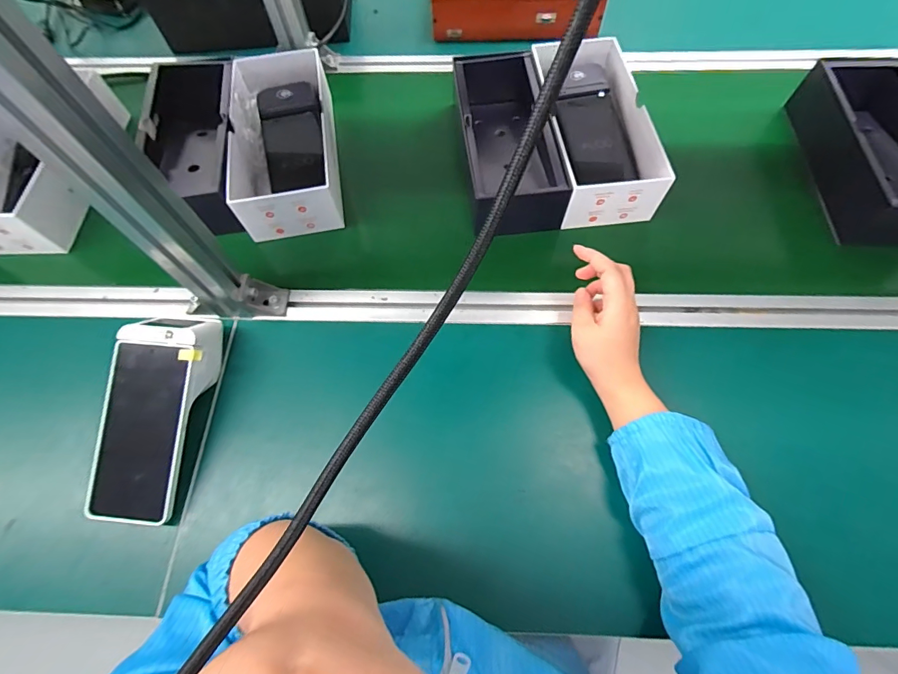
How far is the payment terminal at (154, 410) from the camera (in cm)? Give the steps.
Opposite edges: (175, 318), (138, 524)
True span: about 20.7 cm
Apparent span = sqrt((175 - 138)^2 + (524 - 318)^2) = 209 px
Focal length: about 420 px
Depth = focal length * true span / apparent span = 420 * 20.7 / 209 = 41.6 cm
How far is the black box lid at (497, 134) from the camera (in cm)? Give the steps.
Opposite edges: (501, 54), (526, 232)
True span: about 24.3 cm
Apparent span = sqrt((526 - 501)^2 + (232 - 54)^2) = 180 px
Depth = focal length * true span / apparent span = 420 * 24.3 / 180 = 56.7 cm
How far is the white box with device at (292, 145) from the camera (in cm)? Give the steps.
Opposite edges: (269, 54), (287, 238)
True span: about 25.3 cm
Apparent span = sqrt((287 - 269)^2 + (238 - 54)^2) = 185 px
Depth = focal length * true span / apparent span = 420 * 25.3 / 185 = 57.4 cm
